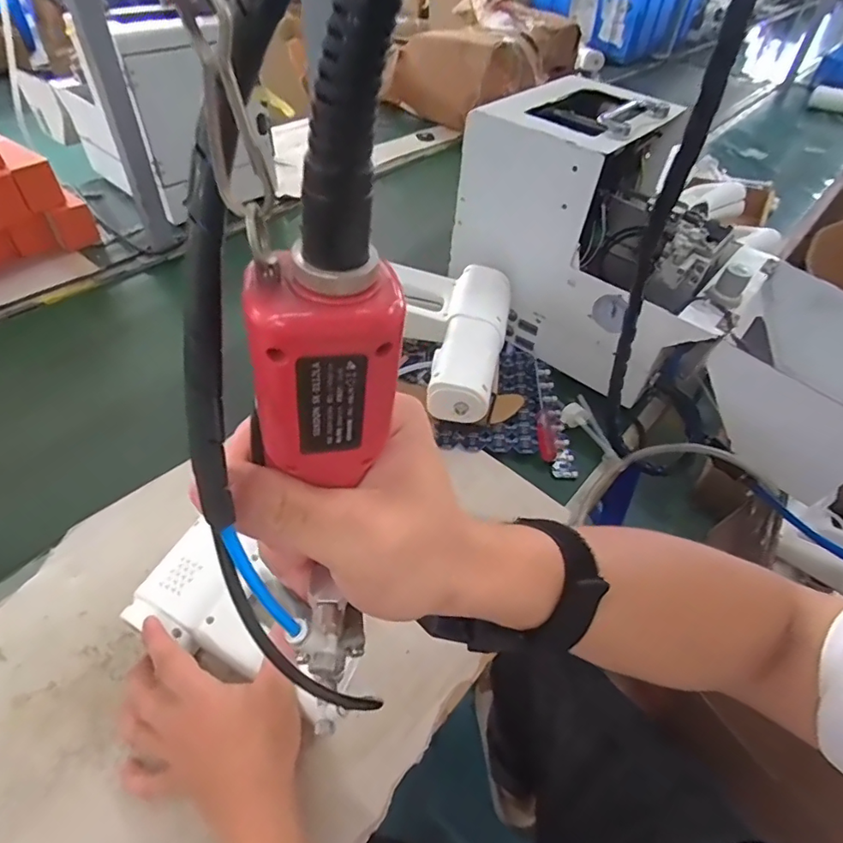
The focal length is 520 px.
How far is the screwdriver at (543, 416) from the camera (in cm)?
62.6
